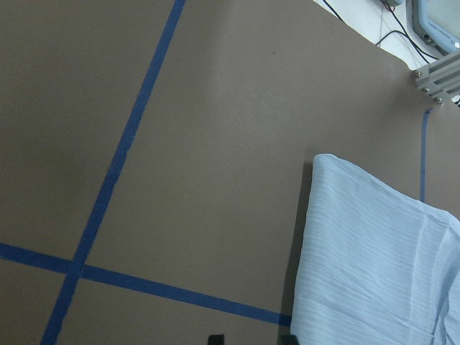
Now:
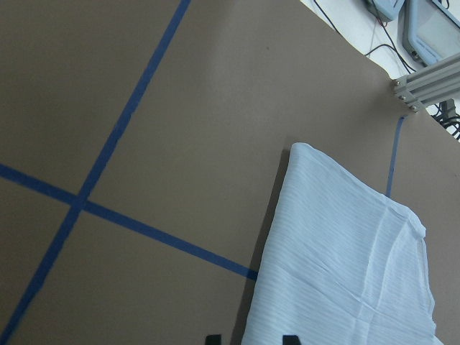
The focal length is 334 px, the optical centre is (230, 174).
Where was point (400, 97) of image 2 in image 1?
[423, 89]
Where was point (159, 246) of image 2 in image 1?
[176, 304]
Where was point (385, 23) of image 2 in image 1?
[393, 7]
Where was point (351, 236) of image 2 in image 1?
[390, 254]
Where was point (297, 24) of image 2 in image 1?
[302, 21]
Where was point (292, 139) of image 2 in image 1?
[313, 151]
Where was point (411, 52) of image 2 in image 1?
[423, 36]
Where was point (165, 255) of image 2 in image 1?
[184, 314]
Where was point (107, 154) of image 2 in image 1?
[103, 204]
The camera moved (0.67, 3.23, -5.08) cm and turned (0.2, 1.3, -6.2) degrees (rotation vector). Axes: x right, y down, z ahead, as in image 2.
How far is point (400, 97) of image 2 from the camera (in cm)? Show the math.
Match in image 1: (423, 89)
Lens distortion: small
Without the rotation = (423, 89) rotated by (-0.2, -1.3, 6.2) degrees = (421, 112)
Shift in x = 421 - 400 = 21 px
Pixels from centre = 421 - 230 = 191 px
Depth = (focal length * move right - pixels from centre * move ahead) / shift = (334 * 0.67 - 191 * (-5.08)) / 21 = (223.78 - (-970.28)) / 21 = 1194.06 / 21 = 56.9 cm
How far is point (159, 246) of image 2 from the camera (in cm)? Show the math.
Match in image 1: (176, 304)
Lens distortion: small
Without the rotation = (176, 304) rotated by (-0.2, -1.3, 6.2) degrees = (154, 299)
Shift in y = 299 - 246 = 53 px
Pixels from centre = 299 - 174 = 125 px
Depth = (focal length * move down - pixels from centre * move ahead) / shift = (334 * 3.23 - 125 * (-5.08)) / 53 = (1078.82 - (-635)) / 53 = 1713.82 / 53 = 32.3 cm
